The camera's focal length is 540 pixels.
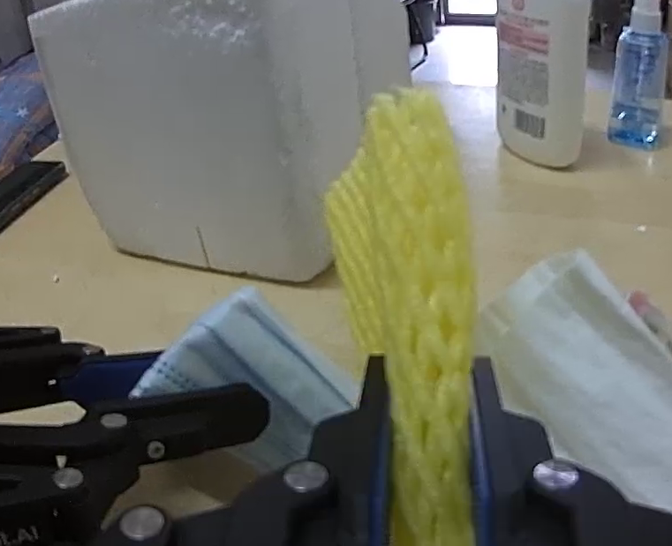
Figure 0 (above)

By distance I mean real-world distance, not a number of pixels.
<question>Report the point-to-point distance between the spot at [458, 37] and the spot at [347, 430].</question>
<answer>3.526 meters</answer>
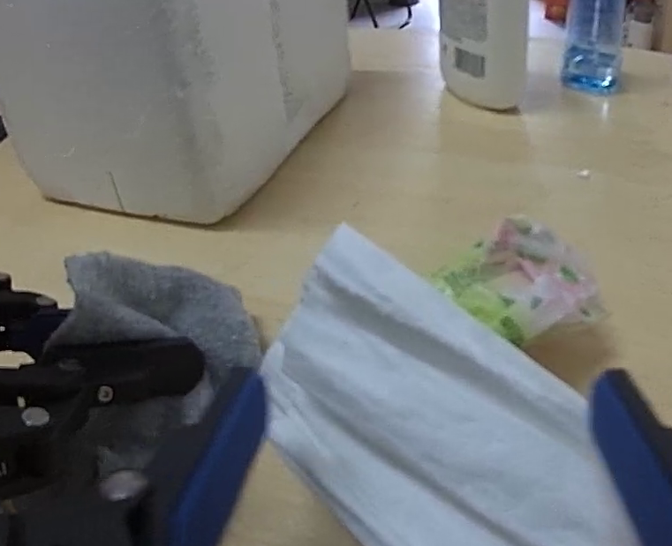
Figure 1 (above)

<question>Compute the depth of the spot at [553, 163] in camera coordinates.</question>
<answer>0.268 meters</answer>
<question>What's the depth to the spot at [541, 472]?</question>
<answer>0.110 meters</answer>
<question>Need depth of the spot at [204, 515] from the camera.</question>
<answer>0.081 meters</answer>
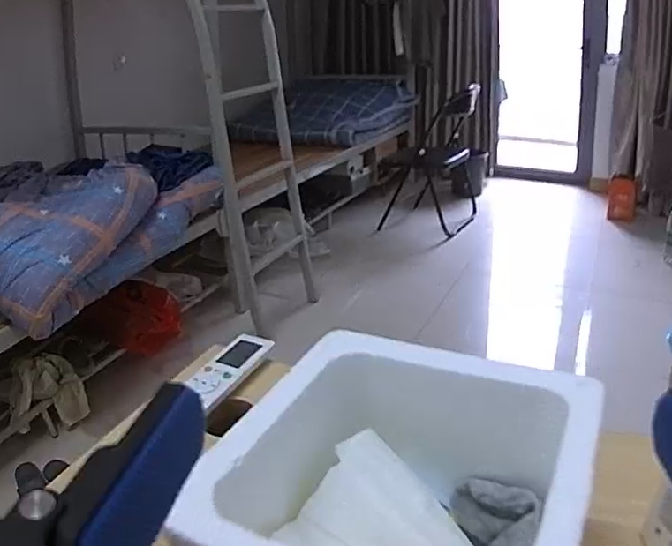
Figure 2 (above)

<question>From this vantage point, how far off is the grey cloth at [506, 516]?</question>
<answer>0.294 meters</answer>
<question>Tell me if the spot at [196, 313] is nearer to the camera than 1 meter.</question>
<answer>No</answer>
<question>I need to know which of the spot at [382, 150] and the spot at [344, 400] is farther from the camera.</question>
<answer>The spot at [382, 150]</answer>
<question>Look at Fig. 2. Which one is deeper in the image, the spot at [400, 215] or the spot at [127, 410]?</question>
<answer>The spot at [400, 215]</answer>
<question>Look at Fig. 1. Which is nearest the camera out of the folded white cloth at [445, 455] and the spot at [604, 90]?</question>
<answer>The folded white cloth at [445, 455]</answer>
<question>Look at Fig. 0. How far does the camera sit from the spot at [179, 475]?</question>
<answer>0.200 meters</answer>
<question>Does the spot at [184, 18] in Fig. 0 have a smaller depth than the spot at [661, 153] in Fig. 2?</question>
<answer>Yes</answer>
